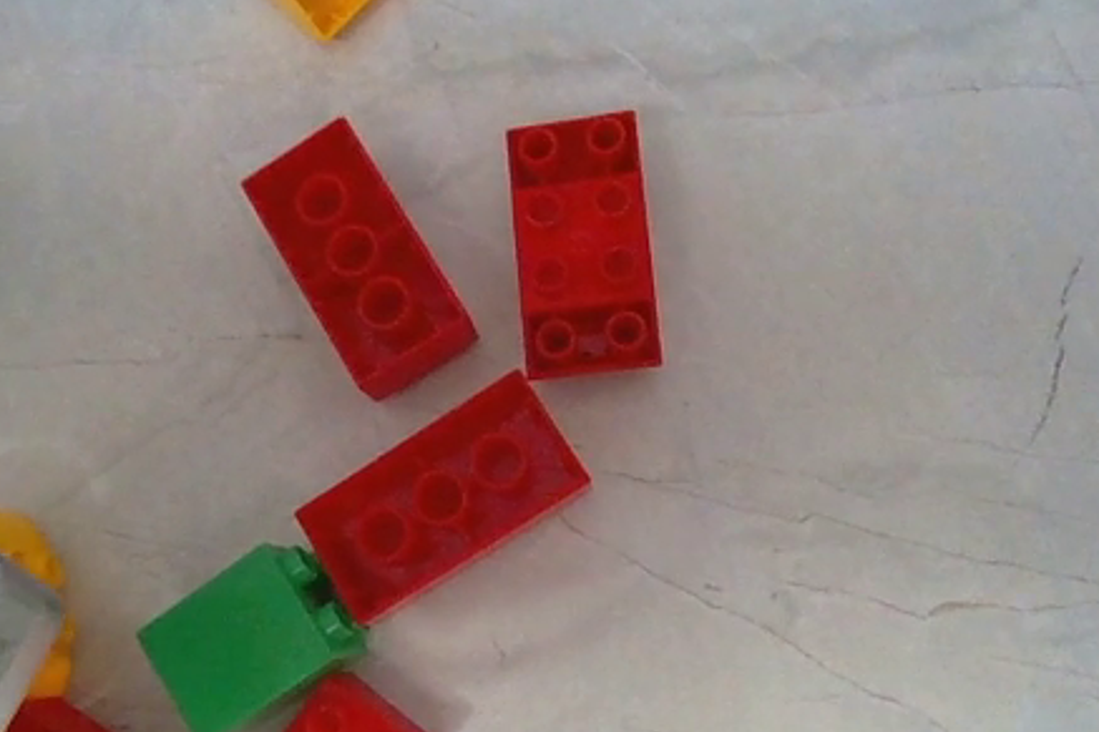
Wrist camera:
Imagine showing someone this image flipped left-to-right; which object would they see farther right, the long red lego at (491, 466) or the green lego at (262, 630)? Format: JSON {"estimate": "the green lego"}
With the camera turned upside down around its lens axis, which side of the green lego at (262, 630) would the long red lego at (491, 466) be on, left or right? Format: JSON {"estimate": "left"}
In top-left-origin pixel coordinates, is the y of the green lego at (262, 630) minus the y of the long red lego at (491, 466) negative or positive? Format: JSON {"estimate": "positive"}
